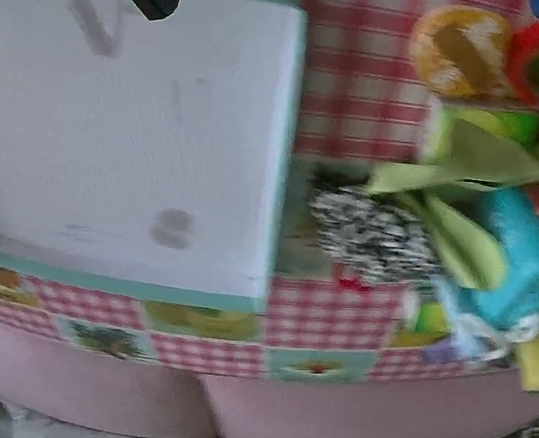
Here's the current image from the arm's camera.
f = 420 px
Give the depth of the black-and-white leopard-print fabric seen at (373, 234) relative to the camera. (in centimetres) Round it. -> about 23 cm
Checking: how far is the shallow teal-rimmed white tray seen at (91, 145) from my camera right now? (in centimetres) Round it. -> about 25 cm
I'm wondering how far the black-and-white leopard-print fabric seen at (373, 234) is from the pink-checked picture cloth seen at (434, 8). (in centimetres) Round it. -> about 13 cm
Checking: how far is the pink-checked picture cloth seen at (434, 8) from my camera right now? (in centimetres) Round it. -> about 18 cm
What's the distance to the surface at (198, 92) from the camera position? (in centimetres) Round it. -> about 22 cm
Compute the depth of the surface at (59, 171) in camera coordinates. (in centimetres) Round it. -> about 27 cm
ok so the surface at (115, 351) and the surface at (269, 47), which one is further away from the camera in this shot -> the surface at (115, 351)
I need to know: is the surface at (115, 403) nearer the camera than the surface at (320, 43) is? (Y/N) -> N
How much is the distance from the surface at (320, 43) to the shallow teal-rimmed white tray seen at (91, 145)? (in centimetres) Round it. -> about 16 cm
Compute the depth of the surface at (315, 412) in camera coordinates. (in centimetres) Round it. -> about 60 cm
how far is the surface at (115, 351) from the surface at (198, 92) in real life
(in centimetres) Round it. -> about 38 cm
